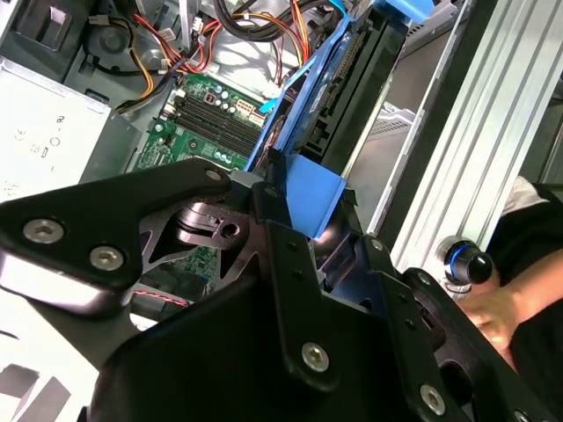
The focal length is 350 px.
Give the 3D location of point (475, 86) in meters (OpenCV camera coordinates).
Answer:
(0.296, -0.186, 0.522)

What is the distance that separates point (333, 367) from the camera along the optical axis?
2.51 inches

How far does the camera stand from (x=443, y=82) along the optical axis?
0.312 metres

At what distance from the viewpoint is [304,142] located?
0.462 feet

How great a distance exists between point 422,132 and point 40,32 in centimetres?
31.4

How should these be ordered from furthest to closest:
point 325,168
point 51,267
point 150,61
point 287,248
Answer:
1. point 150,61
2. point 325,168
3. point 287,248
4. point 51,267

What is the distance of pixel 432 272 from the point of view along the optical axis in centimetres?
52.6

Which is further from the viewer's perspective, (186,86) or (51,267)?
(186,86)

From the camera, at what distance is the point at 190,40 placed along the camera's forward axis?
37.0cm

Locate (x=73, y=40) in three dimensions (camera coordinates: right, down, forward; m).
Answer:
(-0.221, -0.181, 0.367)

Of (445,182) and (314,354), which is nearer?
(314,354)

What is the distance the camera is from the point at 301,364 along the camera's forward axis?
6.1 cm

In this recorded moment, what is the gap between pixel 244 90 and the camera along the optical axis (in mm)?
435

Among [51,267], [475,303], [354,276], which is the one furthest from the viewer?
[475,303]

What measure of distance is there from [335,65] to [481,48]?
1.638 ft

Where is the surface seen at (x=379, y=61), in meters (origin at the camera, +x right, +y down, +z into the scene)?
(0.043, -0.064, 0.148)

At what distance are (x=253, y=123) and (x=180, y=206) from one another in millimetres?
349

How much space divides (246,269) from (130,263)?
0.119 ft

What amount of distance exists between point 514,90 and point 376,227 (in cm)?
41.3

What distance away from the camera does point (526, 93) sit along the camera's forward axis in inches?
21.35

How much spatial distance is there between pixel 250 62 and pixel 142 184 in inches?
15.51

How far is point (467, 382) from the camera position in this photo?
0.091 metres

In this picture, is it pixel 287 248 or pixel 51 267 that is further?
pixel 287 248
